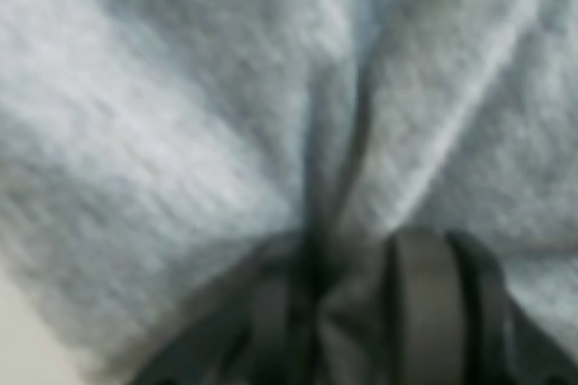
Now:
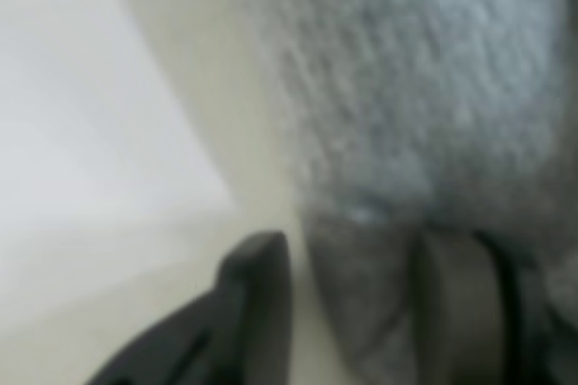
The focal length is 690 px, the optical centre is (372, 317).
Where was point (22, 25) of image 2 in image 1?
out of view
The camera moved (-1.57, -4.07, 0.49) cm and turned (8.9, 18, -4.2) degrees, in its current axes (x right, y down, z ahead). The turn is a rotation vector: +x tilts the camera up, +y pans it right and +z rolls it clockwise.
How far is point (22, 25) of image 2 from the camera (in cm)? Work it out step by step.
In image 1: out of view, so can't triangulate
Estimated depth ~ 9.9 cm
